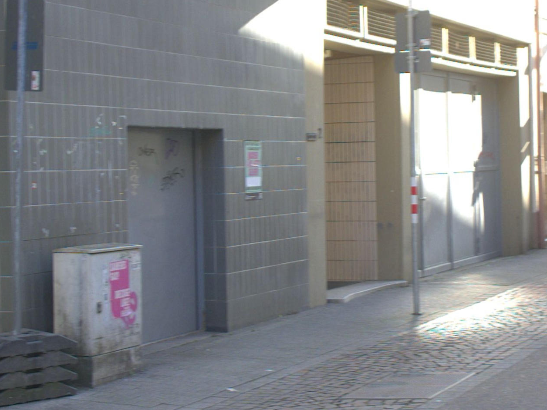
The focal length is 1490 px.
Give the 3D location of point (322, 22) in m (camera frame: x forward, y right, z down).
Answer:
(16.21, 0.53, -1.97)

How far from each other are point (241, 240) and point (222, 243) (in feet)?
0.68

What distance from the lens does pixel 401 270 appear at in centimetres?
1929

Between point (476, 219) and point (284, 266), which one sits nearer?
point (284, 266)

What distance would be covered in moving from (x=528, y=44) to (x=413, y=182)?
6862mm

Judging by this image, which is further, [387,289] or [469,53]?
[469,53]

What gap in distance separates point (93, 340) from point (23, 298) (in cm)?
61

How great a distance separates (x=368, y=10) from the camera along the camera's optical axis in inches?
699

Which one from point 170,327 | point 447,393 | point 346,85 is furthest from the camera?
point 346,85

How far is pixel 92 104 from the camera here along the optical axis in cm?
1161

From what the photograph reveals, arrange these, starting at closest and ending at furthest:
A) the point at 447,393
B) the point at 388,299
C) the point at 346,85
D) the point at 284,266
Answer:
the point at 447,393 → the point at 284,266 → the point at 388,299 → the point at 346,85

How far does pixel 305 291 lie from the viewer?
615 inches

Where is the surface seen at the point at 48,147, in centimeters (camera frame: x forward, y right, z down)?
(1097, -166, -42)

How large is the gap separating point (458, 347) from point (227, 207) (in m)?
2.60

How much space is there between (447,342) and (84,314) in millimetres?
3905

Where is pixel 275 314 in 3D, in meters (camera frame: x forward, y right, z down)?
(14.91, 0.01, 1.09)

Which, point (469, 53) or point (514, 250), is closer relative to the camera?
point (469, 53)

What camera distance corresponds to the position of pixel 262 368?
39.7 ft

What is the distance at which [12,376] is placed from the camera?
1013 centimetres

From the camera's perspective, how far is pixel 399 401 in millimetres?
10214

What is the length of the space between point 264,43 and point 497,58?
9.83 metres

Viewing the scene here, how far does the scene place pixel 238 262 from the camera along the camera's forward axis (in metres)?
14.1

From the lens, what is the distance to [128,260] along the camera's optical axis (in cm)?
1125
